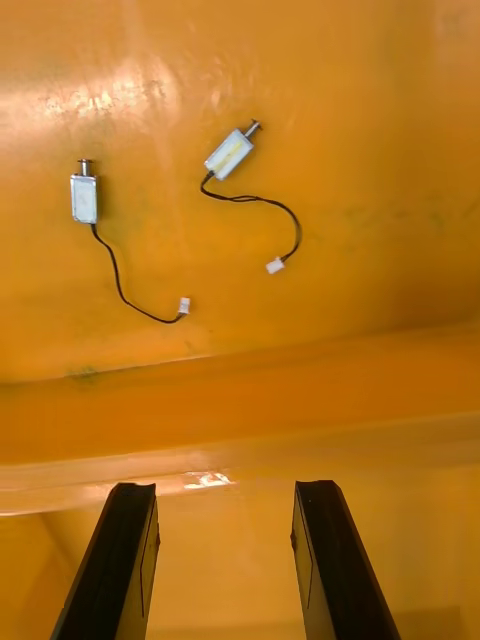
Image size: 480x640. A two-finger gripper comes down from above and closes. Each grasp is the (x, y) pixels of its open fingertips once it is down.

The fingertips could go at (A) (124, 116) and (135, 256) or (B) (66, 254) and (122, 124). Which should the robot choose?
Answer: B

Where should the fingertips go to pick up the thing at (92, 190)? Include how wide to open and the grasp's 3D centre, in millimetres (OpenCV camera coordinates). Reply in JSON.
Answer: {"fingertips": [[54, 187], [124, 192]], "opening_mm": 34, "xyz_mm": [-67, -57, 186]}

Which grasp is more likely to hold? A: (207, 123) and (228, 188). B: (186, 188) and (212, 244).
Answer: A

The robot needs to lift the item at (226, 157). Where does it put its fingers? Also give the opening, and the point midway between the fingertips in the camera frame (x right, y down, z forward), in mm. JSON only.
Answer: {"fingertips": [[201, 125], [255, 180]], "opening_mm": 34, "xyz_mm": [-1, -71, 178]}

